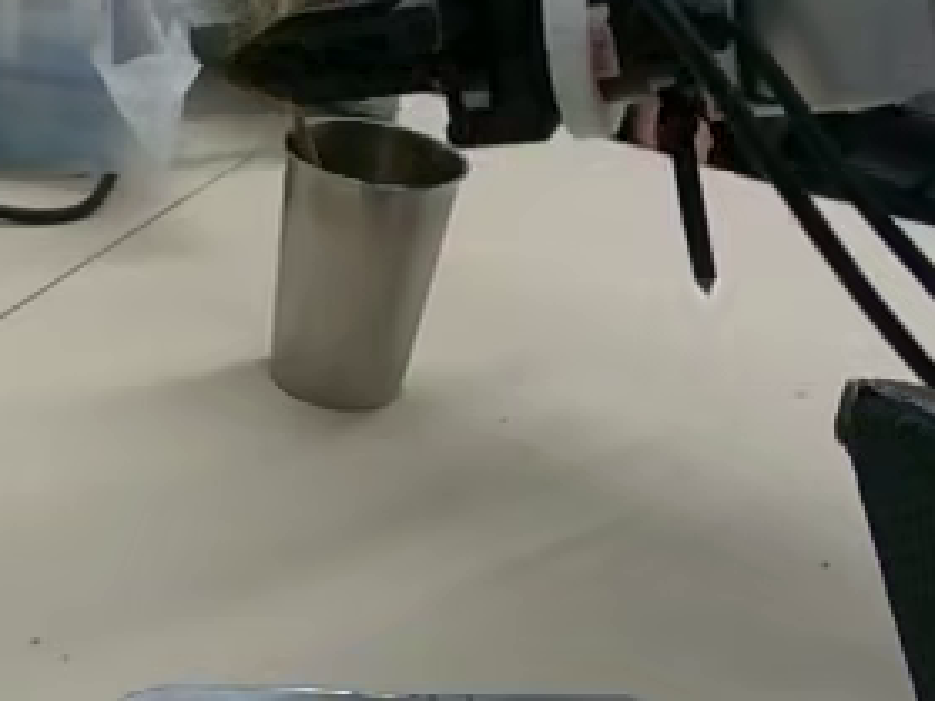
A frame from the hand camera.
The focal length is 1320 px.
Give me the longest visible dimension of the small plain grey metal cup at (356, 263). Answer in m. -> approx. 0.096 meters
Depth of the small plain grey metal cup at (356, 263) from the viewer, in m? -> approx. 0.413 meters
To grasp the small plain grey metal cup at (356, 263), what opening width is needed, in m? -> approx. 0.051 meters
